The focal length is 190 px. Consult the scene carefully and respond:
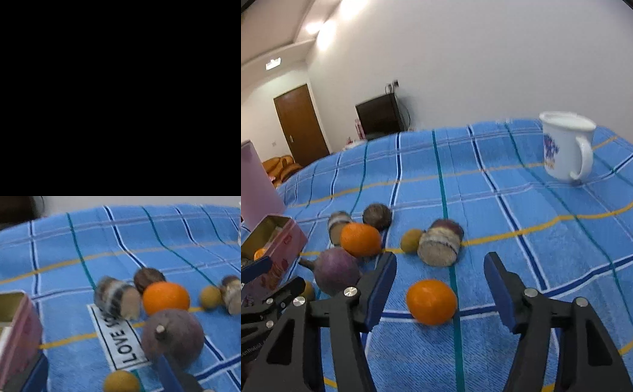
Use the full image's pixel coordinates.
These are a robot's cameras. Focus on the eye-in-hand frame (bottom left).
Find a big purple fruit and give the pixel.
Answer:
(173, 338)

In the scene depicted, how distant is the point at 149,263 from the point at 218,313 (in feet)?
0.426

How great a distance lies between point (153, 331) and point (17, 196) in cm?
185.0

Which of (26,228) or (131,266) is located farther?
(26,228)

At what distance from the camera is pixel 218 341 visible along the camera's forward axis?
0.169 m

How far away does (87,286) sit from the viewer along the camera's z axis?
0.253 m

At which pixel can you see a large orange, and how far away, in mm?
(165, 298), 173 mm

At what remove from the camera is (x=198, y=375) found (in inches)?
5.58

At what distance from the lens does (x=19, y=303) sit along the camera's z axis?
0.177 metres

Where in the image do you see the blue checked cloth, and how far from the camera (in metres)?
(77, 249), 0.323 metres

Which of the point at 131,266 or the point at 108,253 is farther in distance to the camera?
the point at 108,253

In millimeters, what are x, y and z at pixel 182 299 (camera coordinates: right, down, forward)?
(58, 5, 174)

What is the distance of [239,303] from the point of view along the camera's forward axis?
19.1cm

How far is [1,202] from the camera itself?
1.507 metres

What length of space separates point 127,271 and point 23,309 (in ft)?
0.527

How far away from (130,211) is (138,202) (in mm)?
1059

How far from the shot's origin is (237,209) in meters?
0.440

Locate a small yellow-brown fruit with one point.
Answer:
[121,386]

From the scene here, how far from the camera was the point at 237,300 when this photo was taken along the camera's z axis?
19.0 cm

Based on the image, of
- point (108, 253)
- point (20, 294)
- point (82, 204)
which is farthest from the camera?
point (82, 204)

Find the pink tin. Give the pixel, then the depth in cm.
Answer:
(20,324), 14.4 cm

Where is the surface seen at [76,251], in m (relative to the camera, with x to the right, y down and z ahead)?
(-0.075, -0.074, 0.319)
